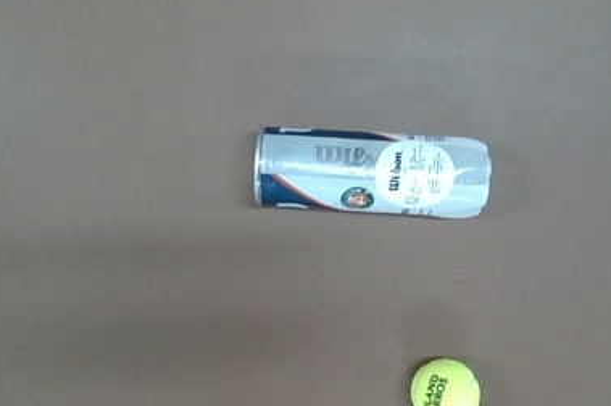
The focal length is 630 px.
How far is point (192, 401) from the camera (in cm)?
67.1
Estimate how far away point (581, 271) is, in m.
0.64
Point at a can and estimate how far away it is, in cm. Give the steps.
Pixel: (358, 171)
Edges: (256, 165), (489, 179)
Apparent size = sqrt((489 - 256)**2 + (179 - 165)**2) = 233 px
Physical size ~ 20.8 cm
Distance = focal length * physical size / apparent size = 630 * 20.8 / 233 = 56.2 cm
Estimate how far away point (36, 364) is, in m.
0.67
